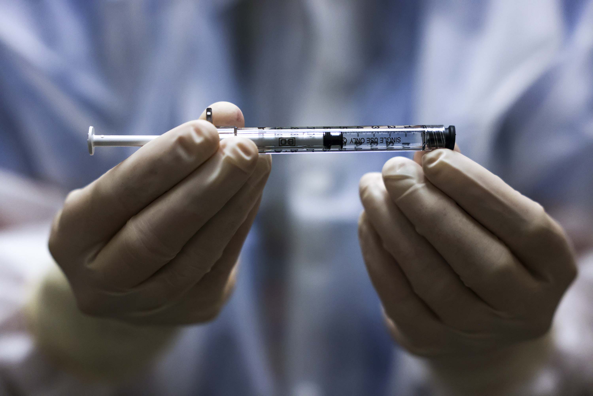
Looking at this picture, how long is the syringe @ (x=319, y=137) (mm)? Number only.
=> 160
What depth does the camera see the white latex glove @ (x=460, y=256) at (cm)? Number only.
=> 15.6
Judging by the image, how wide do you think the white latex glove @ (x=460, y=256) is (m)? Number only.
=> 0.100
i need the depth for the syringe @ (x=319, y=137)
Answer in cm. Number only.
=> 17.2
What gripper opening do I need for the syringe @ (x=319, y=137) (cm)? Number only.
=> 1.0
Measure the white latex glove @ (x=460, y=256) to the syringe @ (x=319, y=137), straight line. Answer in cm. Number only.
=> 7.6
